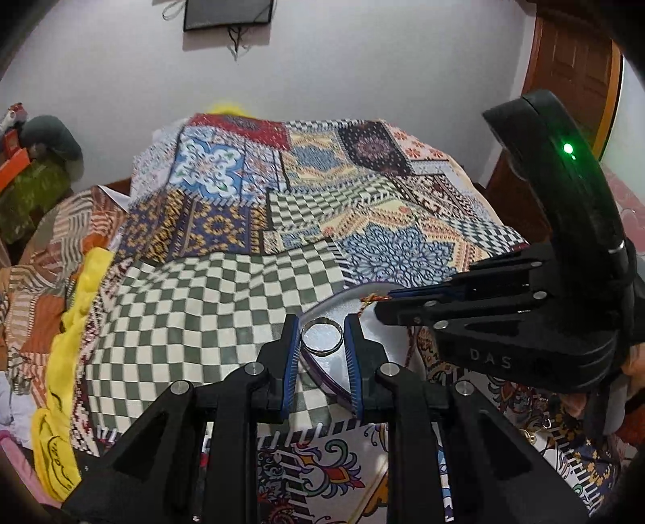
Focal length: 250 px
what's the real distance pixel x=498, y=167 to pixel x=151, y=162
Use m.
2.299m

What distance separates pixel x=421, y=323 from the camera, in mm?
126mm

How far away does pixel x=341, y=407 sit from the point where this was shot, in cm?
15.9cm

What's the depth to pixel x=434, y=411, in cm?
6.2cm

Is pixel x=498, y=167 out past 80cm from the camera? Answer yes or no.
yes

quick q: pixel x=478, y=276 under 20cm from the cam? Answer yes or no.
yes

